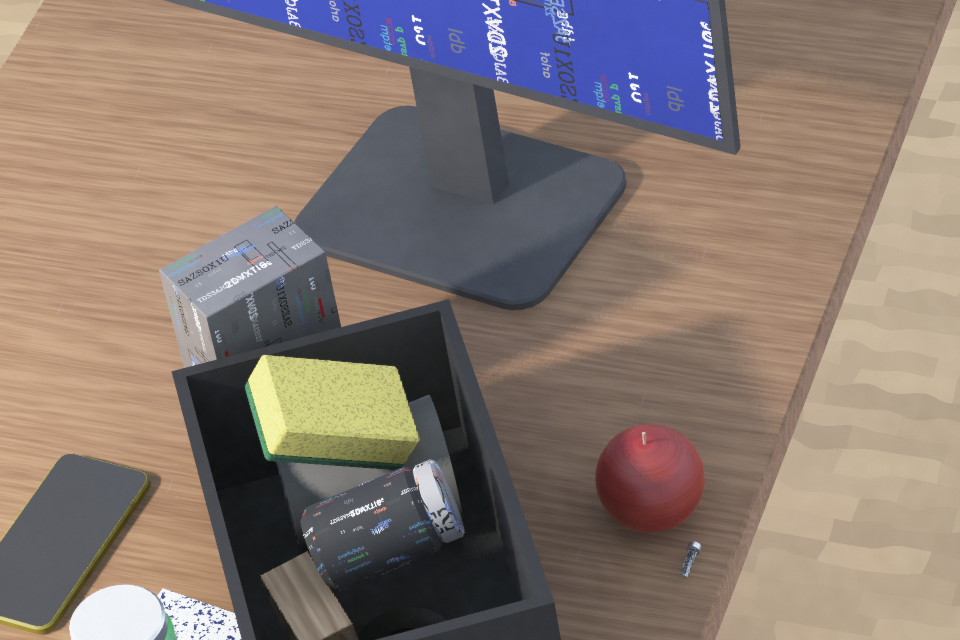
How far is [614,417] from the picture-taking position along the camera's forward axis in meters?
2.72

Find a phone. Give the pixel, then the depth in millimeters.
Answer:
(63, 538), 2691 millimeters

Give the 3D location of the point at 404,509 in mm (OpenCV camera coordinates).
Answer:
(-50, 125, 2507)

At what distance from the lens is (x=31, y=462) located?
9.060 ft

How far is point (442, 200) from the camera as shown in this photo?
289.4 cm

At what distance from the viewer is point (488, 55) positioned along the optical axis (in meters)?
2.75

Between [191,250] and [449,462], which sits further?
[191,250]

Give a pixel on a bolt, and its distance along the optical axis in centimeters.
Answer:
(689, 559), 260.2 centimeters

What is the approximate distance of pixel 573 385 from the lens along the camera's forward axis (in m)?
2.75

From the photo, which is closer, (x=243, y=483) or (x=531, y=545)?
(x=531, y=545)

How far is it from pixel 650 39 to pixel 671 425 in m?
0.28

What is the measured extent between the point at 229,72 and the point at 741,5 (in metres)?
0.41

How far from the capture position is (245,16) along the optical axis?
286.5cm

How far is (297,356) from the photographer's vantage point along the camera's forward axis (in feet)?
8.67

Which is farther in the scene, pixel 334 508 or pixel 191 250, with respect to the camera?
pixel 191 250

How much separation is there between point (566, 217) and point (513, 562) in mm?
379

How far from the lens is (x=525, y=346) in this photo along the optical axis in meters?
2.78

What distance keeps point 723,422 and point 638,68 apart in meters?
0.26

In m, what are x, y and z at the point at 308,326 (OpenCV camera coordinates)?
(-0.121, 0.005, 2.679)
